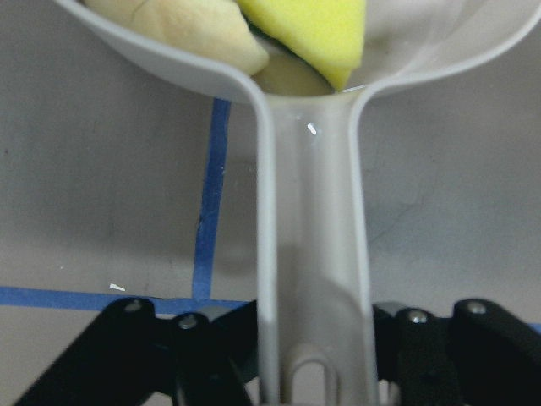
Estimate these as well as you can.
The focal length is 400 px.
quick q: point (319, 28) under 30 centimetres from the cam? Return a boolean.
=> true
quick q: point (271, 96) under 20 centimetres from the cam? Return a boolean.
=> true
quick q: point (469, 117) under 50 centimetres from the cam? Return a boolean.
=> true
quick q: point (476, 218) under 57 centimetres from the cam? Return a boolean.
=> true
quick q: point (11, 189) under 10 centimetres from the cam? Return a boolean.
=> false
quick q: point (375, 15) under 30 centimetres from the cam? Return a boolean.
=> true
